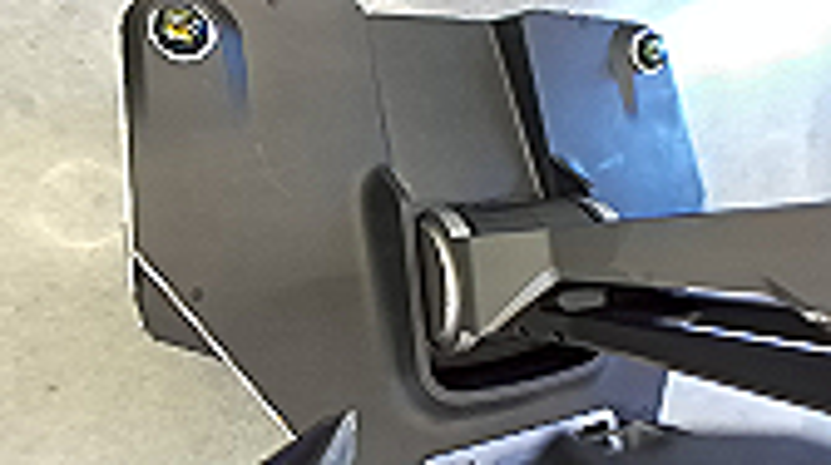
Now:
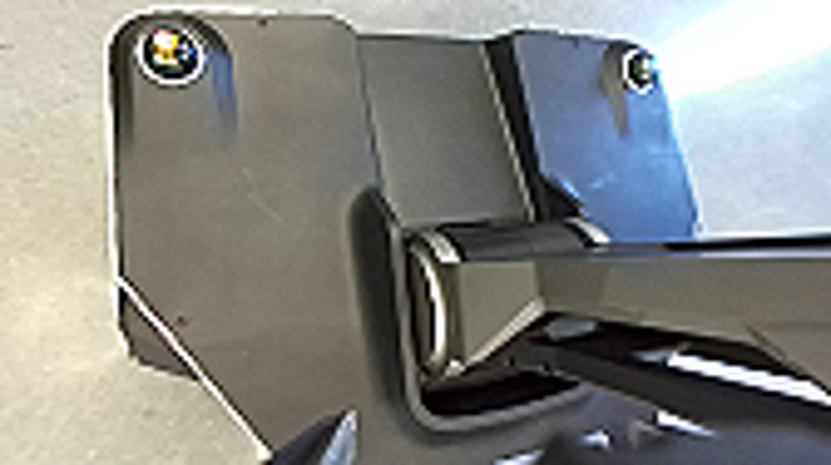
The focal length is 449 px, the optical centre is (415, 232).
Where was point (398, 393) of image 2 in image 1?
[408, 369]
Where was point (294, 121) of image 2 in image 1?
[305, 98]
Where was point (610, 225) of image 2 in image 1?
[620, 204]
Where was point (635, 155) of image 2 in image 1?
[643, 136]
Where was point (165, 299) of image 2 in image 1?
[180, 273]
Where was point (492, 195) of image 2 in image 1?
[501, 176]
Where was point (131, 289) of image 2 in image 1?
[146, 263]
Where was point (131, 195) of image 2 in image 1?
[144, 170]
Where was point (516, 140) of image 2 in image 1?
[526, 125]
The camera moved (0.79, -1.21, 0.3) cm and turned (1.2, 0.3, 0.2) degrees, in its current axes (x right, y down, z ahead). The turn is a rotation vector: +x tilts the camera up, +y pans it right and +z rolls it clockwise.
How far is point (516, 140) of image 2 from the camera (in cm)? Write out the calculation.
Match in image 1: (526, 125)
Lens distortion: small
With the camera's turn undone = (526, 125) rotated by (-1.2, -0.3, -0.2) degrees = (523, 135)
Disparity in x = 523 - 516 = 7 px, too small to triangulate
Depth ~ 53.2 cm
